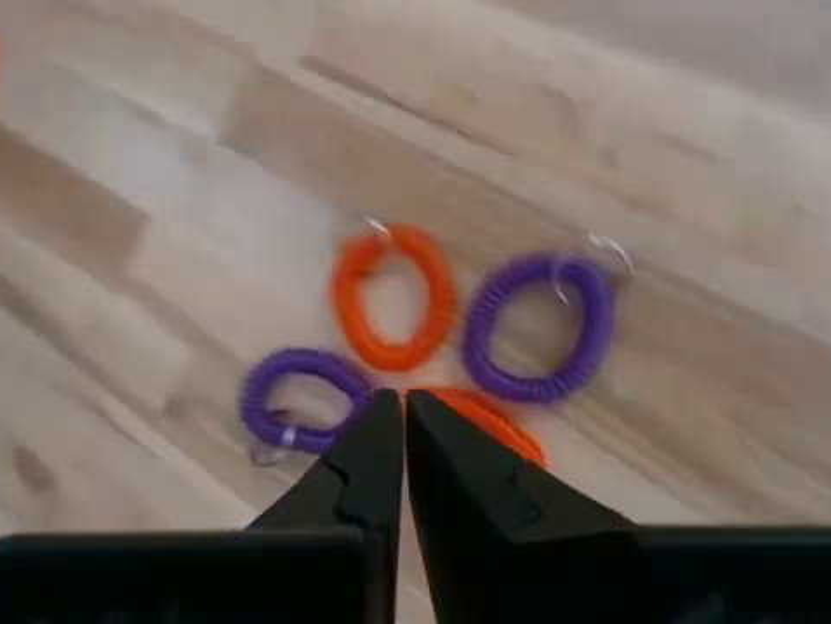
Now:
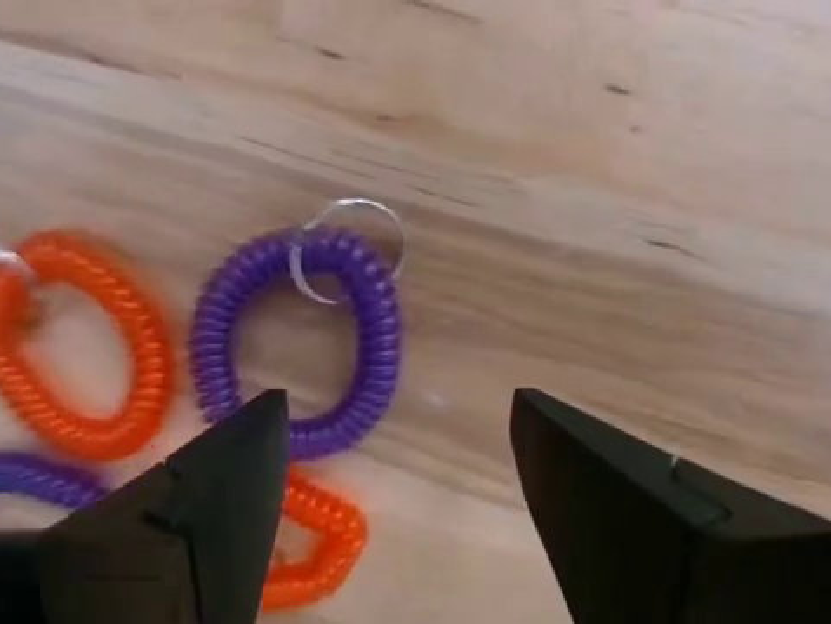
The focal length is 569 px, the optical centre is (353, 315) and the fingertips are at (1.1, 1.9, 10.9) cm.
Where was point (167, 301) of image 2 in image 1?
[460, 282]
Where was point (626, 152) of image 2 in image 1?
[800, 257]
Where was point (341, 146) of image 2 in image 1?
[604, 213]
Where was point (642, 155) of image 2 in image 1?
[812, 262]
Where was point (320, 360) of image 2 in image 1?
[545, 341]
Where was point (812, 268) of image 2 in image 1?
out of view
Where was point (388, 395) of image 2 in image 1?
[588, 378]
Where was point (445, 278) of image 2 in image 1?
[651, 309]
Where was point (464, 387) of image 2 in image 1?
[642, 387]
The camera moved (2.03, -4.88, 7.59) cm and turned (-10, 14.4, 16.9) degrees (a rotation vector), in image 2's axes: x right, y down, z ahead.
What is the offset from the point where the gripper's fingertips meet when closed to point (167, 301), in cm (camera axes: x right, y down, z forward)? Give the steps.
Same point in image 1: (460, 282)
Lens distortion: small
Corrected for the turn = (460, 282) rotated by (10, -14.4, -16.9) degrees = (289, 173)
Shift in y = 173 - 301 = -128 px
Pixels from centre = 173 - 315 = -142 px
Depth = (focal length · move down - pixels from centre · move ahead) / shift = (569 · (-4.88) - (-142) · 7.59) / (-128) = (-2776.72 - (-1077.78)) / (-128) = -1698.94 / (-128) = 13.3 cm
Right of the camera = (x - centre x) · depth / focal length = (167 - 353) · 13.3 / 569 = -4.3 cm
Down from the camera = (y - centre y) · depth / focal length = (301 - 315) · 13.3 / 569 = -0.3 cm
Offset = (right, down, depth) - fingertips = (-4.3, -0.3, 13.3) - (1.1, 1.9, 10.9) = (-5.4, -2.2, 2.4) cm
Is that point where the fingertips would close? no
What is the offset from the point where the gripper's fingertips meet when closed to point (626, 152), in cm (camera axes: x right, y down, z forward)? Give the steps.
Same point in image 1: (800, 257)
Lens distortion: small
Corrected for the turn = (800, 257) rotated by (10, -14.4, -16.9) degrees = (575, 73)
Shift in y = 73 - 152 = -79 px
Pixels from centre = 73 - 315 = -242 px
Depth = (focal length · move down - pixels from centre · move ahead) / shift = (569 · (-4.88) - (-242) · 7.59) / (-79) = (-2776.72 - (-1836.78)) / (-79) = -939.94 / (-79) = 11.9 cm
Right of the camera = (x - centre x) · depth / focal length = (626 - 353) · 11.9 / 569 = 5.7 cm
Down from the camera = (y - centre y) · depth / focal length = (152 - 315) · 11.9 / 569 = -3.4 cm
Offset = (right, down, depth) - fingertips = (5.7, -3.4, 11.9) - (1.1, 1.9, 10.9) = (4.6, -5.3, 1.0) cm
Is that point where the fingertips would close? no
